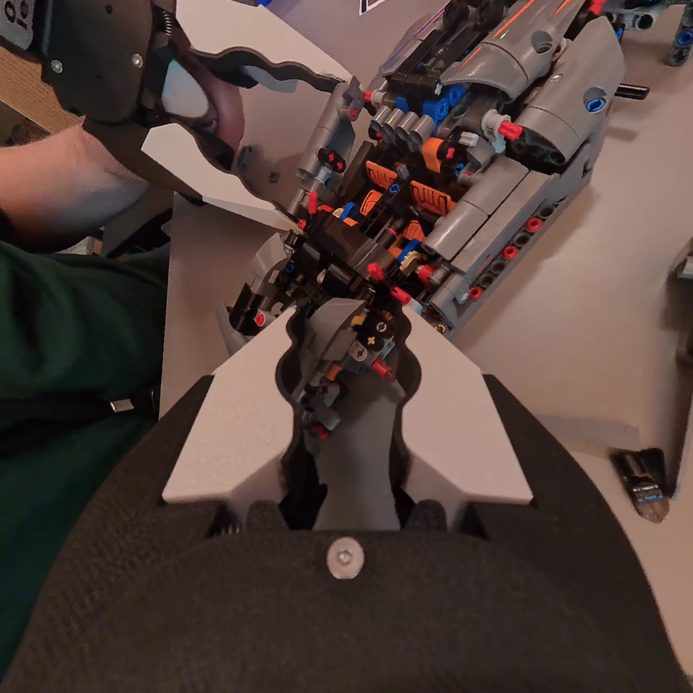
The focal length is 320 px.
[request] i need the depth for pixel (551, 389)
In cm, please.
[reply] 13.2 cm
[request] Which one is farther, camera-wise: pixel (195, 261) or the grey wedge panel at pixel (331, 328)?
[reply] pixel (195, 261)
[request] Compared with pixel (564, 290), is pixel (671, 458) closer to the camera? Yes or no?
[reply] yes
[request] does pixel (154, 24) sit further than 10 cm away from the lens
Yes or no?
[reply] yes
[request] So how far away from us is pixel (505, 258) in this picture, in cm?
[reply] 13.6 cm
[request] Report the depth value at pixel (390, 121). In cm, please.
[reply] 13.7 cm
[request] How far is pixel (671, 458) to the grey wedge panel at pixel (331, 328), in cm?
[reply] 13.0 cm
